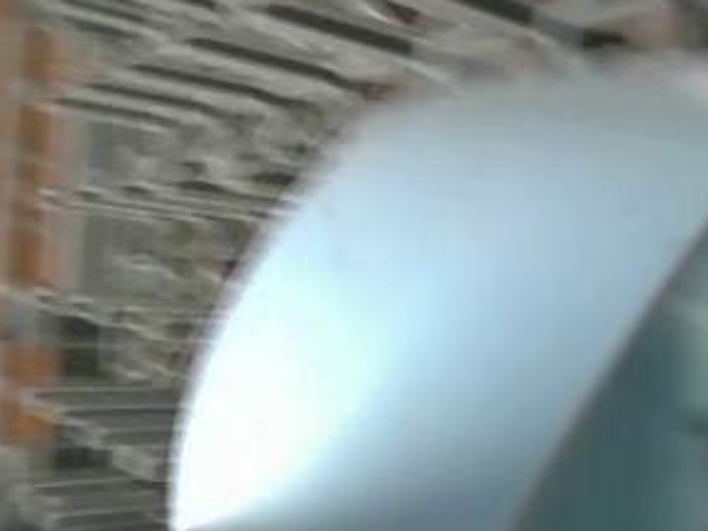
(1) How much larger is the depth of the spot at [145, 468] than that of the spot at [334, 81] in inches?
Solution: Approx. 4.7 inches
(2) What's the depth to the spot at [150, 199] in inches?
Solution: Approx. 18.1 inches
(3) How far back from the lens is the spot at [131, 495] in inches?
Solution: Approx. 18.0 inches
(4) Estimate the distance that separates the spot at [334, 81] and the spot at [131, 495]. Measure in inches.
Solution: Approx. 10.7 inches
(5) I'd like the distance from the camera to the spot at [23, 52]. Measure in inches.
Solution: Approx. 18.1 inches
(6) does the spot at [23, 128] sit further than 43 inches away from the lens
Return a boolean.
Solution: False
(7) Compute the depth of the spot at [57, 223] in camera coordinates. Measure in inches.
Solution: Approx. 18.6 inches
